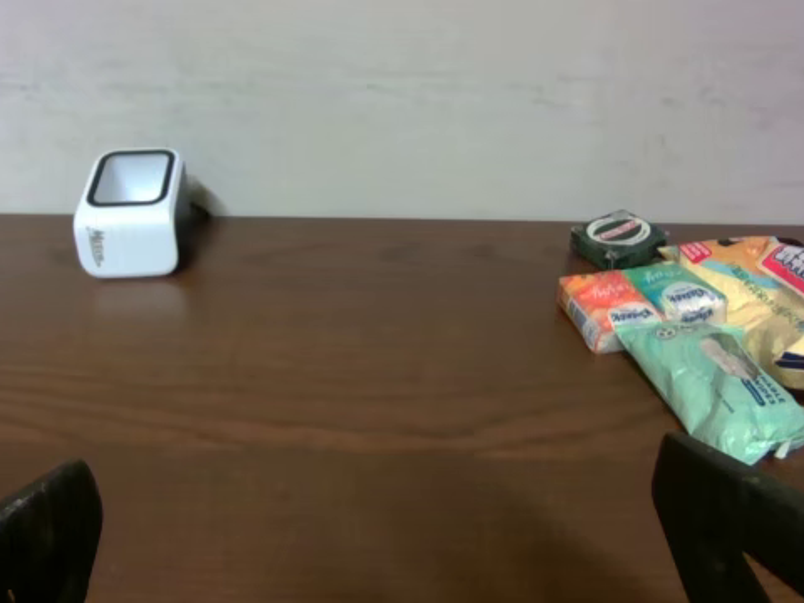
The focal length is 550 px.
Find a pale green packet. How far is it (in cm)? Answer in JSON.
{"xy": [737, 411], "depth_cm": 30.2}
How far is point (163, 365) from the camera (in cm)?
39.1
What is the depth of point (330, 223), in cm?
60.5
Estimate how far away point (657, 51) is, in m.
0.51
